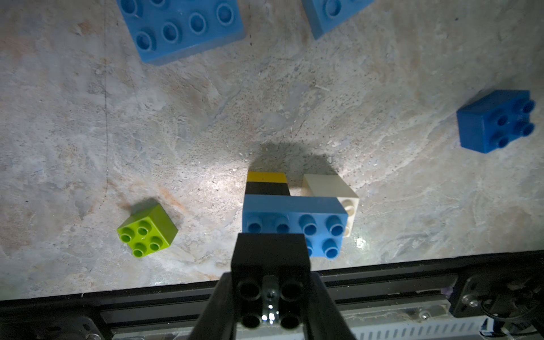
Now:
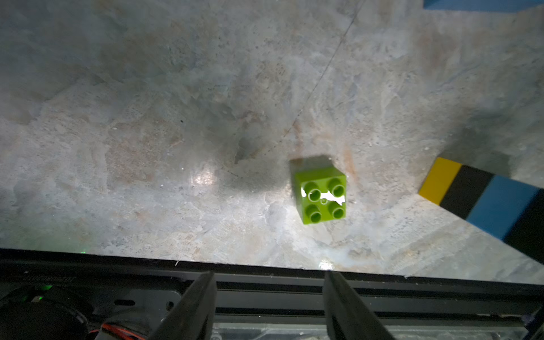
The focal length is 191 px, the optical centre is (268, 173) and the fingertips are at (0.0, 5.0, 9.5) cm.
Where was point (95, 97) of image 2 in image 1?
out of view
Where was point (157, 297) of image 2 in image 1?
[74, 321]
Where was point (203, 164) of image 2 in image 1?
[59, 226]
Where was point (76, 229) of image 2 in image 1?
[3, 284]
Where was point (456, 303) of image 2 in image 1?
[350, 288]
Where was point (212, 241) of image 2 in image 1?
[99, 276]
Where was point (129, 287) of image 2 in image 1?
[54, 317]
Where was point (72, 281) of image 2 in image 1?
[16, 319]
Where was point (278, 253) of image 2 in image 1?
[155, 275]
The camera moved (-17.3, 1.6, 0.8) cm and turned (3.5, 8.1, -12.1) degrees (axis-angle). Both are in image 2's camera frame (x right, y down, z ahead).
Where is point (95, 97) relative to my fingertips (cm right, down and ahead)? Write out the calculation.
In image 1: out of view, so can't triangulate
Estimated depth ≈ 11.4 cm
Right of the camera ≈ -10.4 cm
Down from the camera ≈ -4.2 cm
From the fingertips = (right, down, depth) - fingertips = (-10.4, -4.2, 11.4) - (0.0, 5.0, 9.5) = (-10.4, -9.2, 1.9) cm
Would the fingertips close on that exact spot? no
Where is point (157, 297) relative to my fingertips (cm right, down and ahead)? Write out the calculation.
In image 1: (74, 321)
Lens distortion: small
Without the rotation = (74, 321) rotated by (-3.5, -8.1, 12.1) degrees = (-42, 314)
Parallax in x = -42 - 157 = -199 px
Pixels from centre = -42 - 268 = -310 px
Depth = (focal length · move right - pixels from centre · move ahead) / parallax = (191 · (-17.3) - (-310) · 0.8) / (-199) = (-3304.3 - (-248)) / (-199) = -3056.3 / (-199) = 15.4 cm
Right of the camera ≈ -9.0 cm
Down from the camera ≈ 9.4 cm
From the fingertips = (right, down, depth) - fingertips = (-9.0, 9.4, 15.4) - (0.0, 5.0, 9.5) = (-9.0, 4.4, 5.9) cm
Would the fingertips close on that exact spot? no
